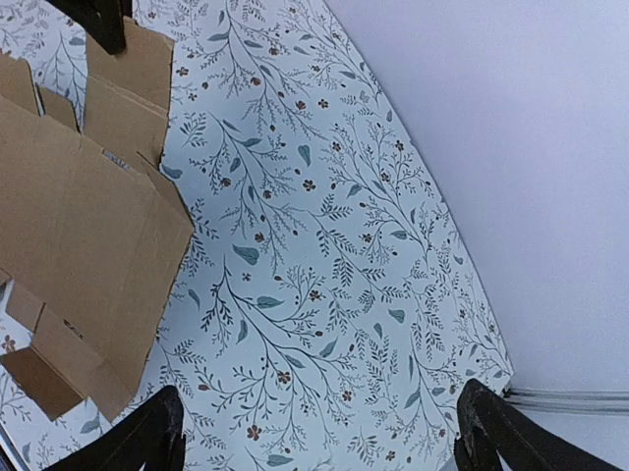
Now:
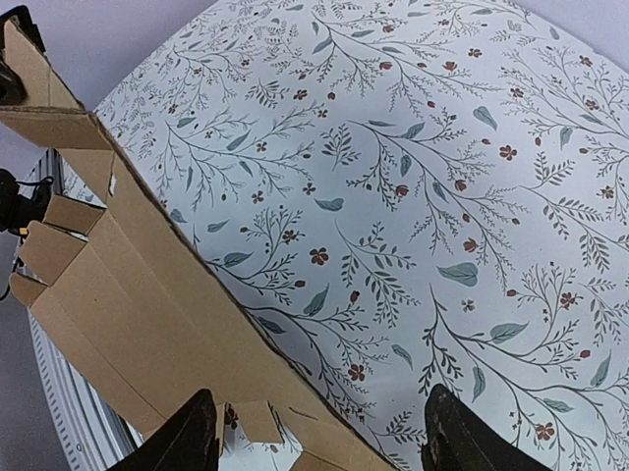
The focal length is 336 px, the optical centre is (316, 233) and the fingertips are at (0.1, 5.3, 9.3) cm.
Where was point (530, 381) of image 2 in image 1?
[277, 339]
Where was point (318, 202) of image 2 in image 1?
[164, 167]
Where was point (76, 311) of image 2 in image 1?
out of view
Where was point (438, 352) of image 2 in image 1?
[219, 303]
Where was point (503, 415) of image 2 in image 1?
[256, 358]
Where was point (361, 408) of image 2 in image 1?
[158, 331]
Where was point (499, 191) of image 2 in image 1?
[292, 209]
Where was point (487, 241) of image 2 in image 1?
[272, 239]
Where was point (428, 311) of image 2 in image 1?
[219, 272]
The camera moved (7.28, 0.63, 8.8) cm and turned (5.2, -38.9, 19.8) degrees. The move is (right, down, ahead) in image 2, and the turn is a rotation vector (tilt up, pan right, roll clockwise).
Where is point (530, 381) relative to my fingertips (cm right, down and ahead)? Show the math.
Same point in image 1: (277, 339)
Lens distortion: too large to triangulate
Depth by eye: about 20.4 cm
Right of the camera: about 16.4 cm
Down from the camera: about 11.3 cm
From the fingertips = (right, down, depth) - fingertips = (16.4, 11.3, 20.4) - (0.1, 5.3, 9.3) = (16.3, 6.0, 11.1) cm
Would closing now pinch that exact spot? no
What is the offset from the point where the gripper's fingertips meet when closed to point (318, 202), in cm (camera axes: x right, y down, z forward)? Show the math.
Same point in image 1: (164, 167)
Lens distortion: too large to triangulate
Depth by eye: about 31.2 cm
Right of the camera = (x - centre x) * depth / focal length = (318 - 316) * 31.2 / 336 = 0.2 cm
Down from the camera = (y - centre y) * depth / focal length = (202 - 233) * 31.2 / 336 = -2.9 cm
From the fingertips = (right, down, depth) - fingertips = (0.2, -2.9, 31.2) - (0.1, 5.3, 9.3) = (0.1, -8.2, 21.9) cm
Would closing now pinch that exact spot? no
